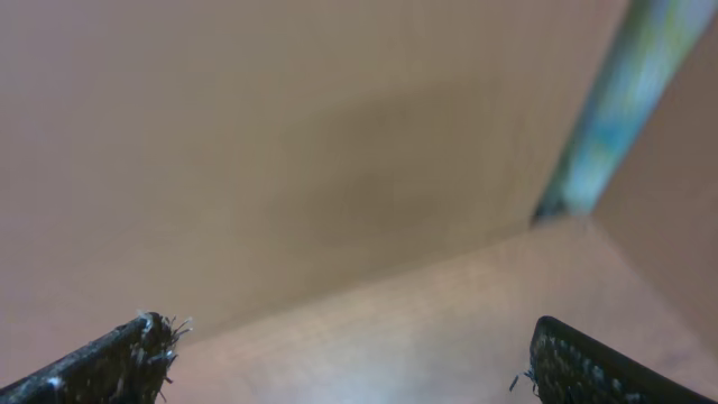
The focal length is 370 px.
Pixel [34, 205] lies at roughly 22.3 cm from the camera.
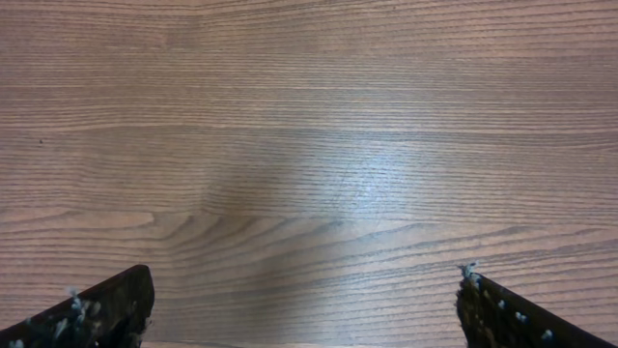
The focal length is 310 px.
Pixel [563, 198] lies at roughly 31.6 cm from the camera.
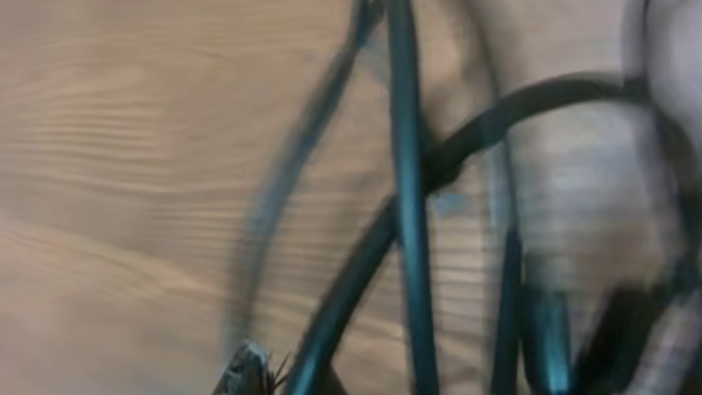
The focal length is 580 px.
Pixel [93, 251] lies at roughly 40.2 cm from the camera.
